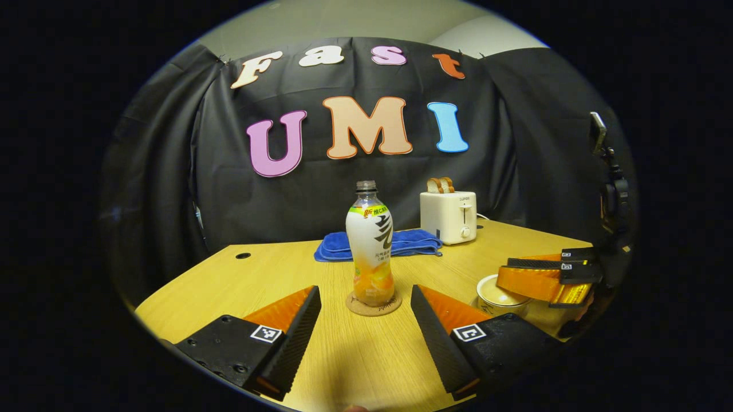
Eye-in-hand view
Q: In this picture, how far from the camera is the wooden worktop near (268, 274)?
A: ~0.369 m.
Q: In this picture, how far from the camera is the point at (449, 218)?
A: ~0.490 m.
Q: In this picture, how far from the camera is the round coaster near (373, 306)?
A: ~0.241 m.
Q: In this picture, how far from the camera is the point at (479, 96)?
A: ~0.701 m.
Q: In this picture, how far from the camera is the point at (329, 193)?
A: ~0.726 m.
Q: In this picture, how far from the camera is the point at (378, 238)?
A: ~0.218 m.
